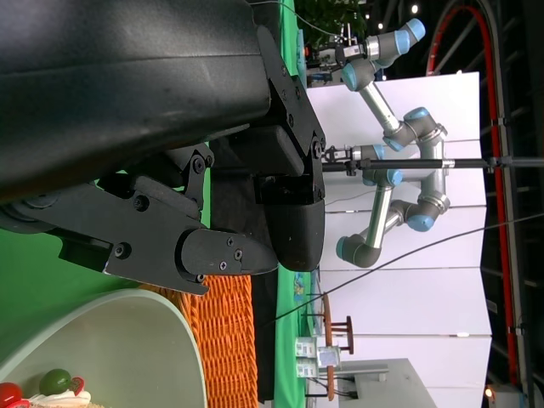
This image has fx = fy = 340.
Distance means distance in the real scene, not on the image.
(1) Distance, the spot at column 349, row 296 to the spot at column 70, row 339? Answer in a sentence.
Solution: I get 2.12 m.
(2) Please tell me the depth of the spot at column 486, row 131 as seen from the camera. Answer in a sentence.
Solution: It's 4.83 m away.
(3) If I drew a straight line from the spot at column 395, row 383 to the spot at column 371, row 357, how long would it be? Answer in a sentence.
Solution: I get 0.73 m.
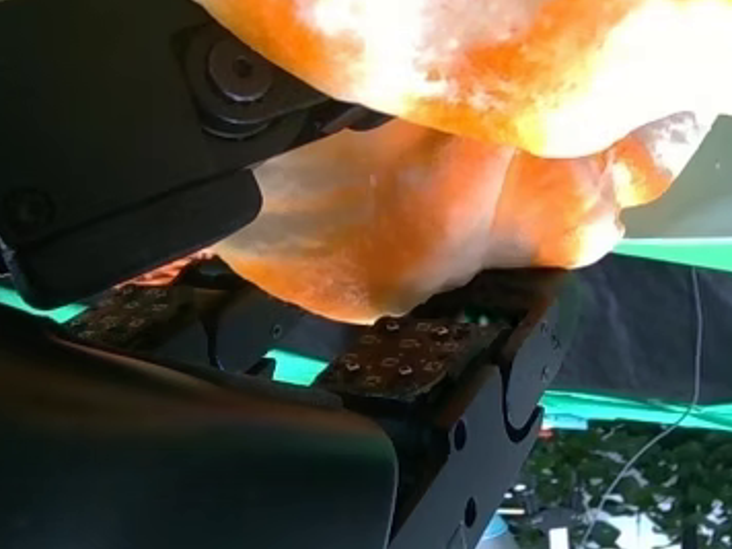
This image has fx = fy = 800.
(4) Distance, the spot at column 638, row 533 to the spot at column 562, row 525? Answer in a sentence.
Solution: I get 3.84 m.
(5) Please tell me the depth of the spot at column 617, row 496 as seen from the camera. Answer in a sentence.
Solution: It's 4.42 m away.
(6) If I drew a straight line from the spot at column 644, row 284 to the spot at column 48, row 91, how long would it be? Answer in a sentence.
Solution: I get 1.00 m.
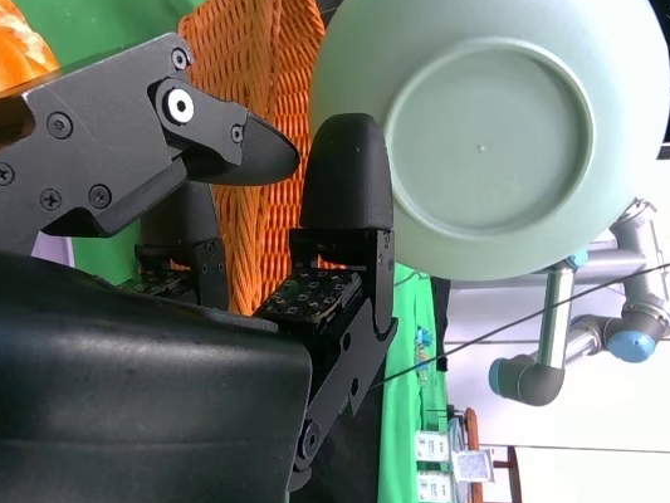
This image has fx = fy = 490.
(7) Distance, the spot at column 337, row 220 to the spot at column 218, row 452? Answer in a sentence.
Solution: I get 0.09 m.
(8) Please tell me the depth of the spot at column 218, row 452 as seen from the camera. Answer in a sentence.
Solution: It's 0.09 m away.
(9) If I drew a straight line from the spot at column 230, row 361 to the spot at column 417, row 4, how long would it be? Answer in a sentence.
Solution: I get 0.19 m.
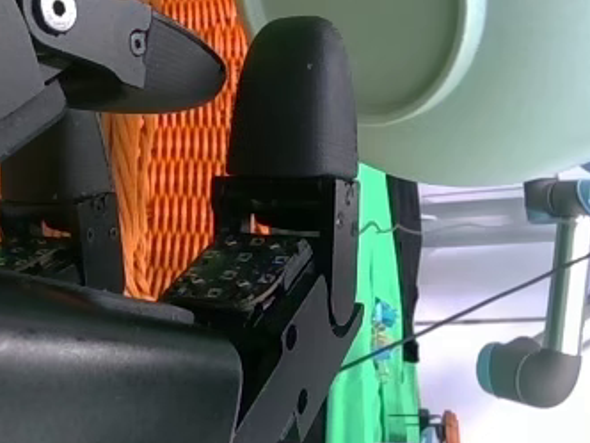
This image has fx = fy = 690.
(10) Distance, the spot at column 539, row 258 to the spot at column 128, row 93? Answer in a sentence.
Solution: I get 1.95 m.
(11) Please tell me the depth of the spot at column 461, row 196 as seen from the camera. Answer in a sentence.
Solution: It's 1.78 m away.
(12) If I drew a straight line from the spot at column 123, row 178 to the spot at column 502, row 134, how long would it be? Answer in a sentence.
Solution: I get 0.13 m.
